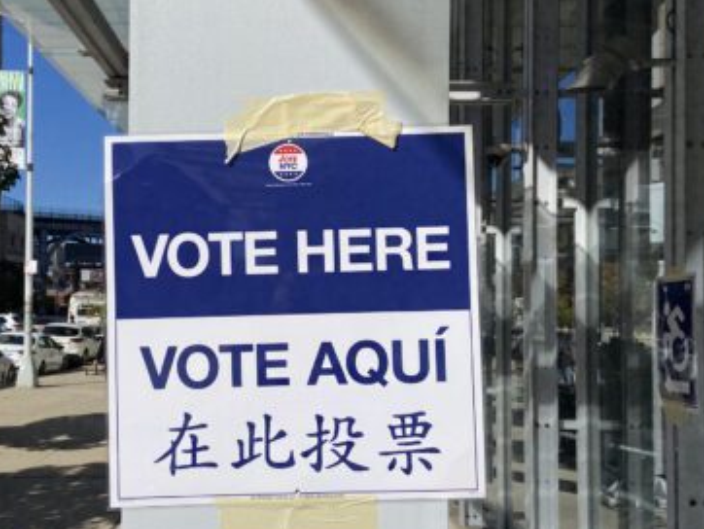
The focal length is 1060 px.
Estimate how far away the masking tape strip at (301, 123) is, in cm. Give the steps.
Opposite edges: (223, 137), (401, 121)
True size ≈ 39.1 cm
Apparent size = √((401 - 223)² + (137 - 121)²) = 179 px
Depth = focal length × true size / apparent size = 1060 × 39.1 / 179 = 231.5 cm
